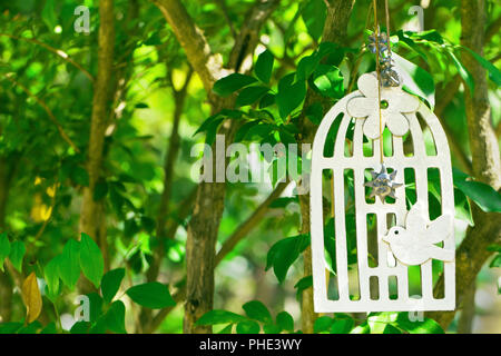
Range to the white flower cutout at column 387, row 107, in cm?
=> That's 69.4cm.
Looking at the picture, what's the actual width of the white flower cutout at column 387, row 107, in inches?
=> My estimate is 1.7in.
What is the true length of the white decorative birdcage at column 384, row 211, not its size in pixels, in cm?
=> 17.1cm, roughly.
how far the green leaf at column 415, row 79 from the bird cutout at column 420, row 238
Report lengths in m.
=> approx 0.114m
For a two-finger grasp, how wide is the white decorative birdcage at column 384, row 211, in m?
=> I'd put it at 0.103m.
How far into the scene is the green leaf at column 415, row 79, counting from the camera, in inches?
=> 27.0in.
